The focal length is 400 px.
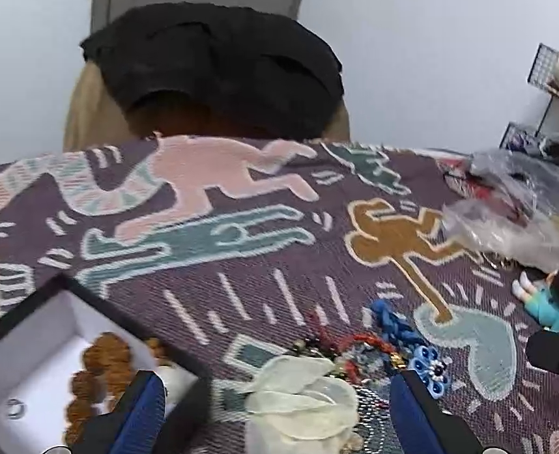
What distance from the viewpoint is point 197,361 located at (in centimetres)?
19.2

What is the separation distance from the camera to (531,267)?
42.1 cm

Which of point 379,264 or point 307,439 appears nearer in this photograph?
point 307,439

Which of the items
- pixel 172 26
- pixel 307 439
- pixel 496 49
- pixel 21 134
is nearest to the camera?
pixel 307 439

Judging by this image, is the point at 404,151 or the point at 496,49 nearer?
the point at 404,151

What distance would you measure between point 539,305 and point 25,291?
0.491 metres

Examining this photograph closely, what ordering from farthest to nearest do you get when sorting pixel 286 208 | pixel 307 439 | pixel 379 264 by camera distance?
pixel 286 208, pixel 379 264, pixel 307 439

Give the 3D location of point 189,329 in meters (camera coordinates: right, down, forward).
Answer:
(-0.066, 0.074, 0.279)

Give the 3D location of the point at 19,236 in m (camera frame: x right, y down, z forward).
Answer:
(-0.246, 0.002, 0.323)

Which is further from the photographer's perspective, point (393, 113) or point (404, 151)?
point (393, 113)

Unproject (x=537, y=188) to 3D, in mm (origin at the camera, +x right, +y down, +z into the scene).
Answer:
(353, -62, 469)

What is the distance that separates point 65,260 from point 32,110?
145.8 centimetres

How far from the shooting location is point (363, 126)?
1.413 meters

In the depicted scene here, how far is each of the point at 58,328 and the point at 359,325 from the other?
22.9 centimetres

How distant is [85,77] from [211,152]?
1.067 feet

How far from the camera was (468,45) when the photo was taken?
0.957 m

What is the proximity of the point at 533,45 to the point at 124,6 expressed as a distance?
55.22 inches

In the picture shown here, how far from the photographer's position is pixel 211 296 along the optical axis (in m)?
0.312

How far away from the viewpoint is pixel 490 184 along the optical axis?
50.8 cm

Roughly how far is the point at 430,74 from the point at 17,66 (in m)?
1.497

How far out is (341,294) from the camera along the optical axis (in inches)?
13.47

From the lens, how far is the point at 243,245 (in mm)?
369

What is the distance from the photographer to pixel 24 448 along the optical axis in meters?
0.175
